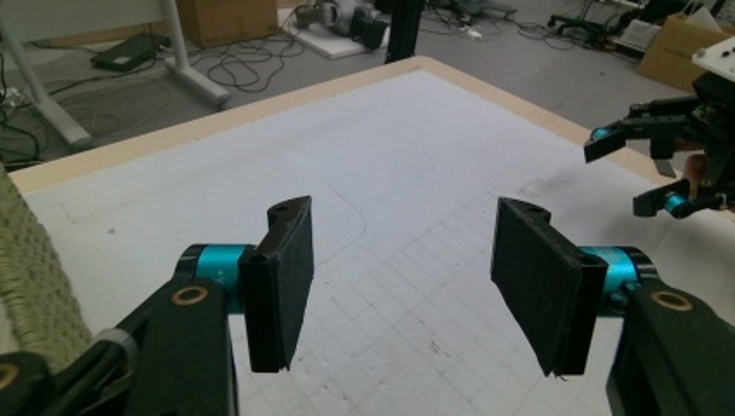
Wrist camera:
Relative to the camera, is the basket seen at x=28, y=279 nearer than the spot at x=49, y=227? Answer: Yes.
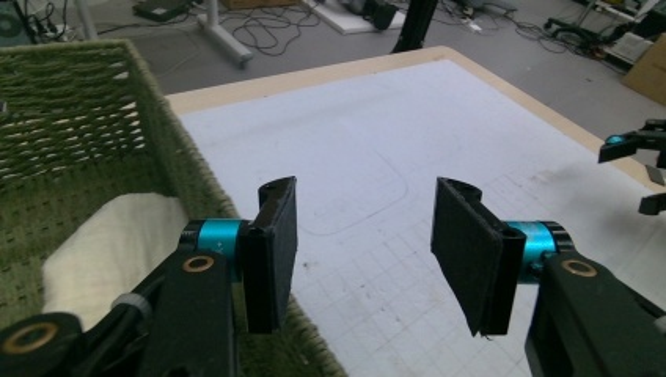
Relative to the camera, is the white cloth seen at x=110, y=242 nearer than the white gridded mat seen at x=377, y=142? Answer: Yes.
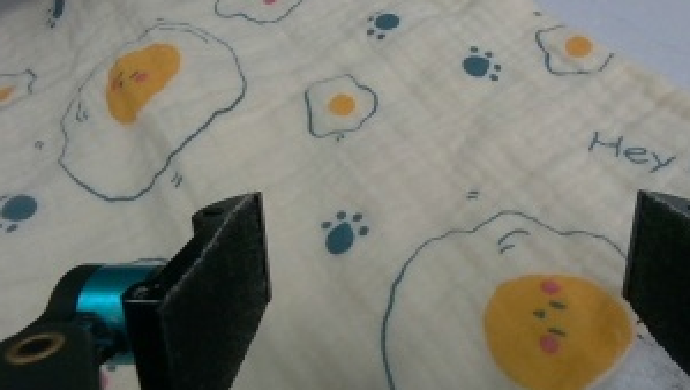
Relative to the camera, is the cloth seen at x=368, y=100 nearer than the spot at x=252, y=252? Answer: No.
